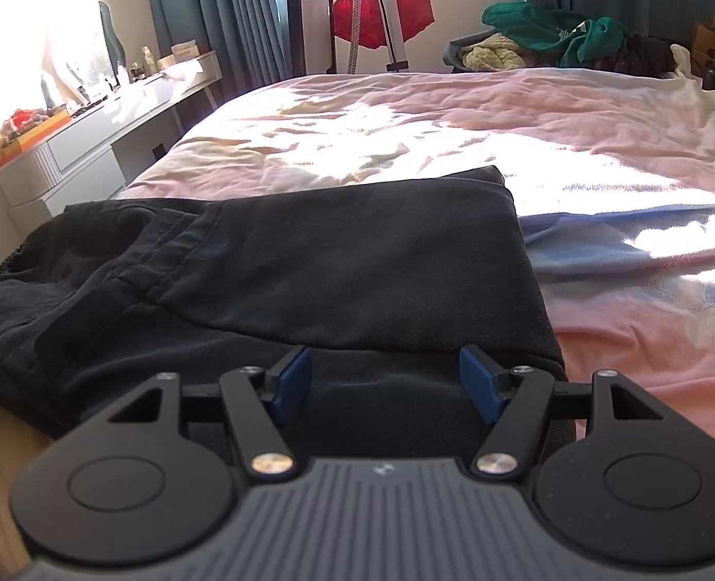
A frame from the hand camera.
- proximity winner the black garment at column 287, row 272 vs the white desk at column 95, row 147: the black garment
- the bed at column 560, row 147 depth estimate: 39 cm
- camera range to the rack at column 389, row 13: 101 cm
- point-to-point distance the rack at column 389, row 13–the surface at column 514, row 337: 123 cm
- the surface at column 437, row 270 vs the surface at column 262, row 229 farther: the surface at column 262, row 229
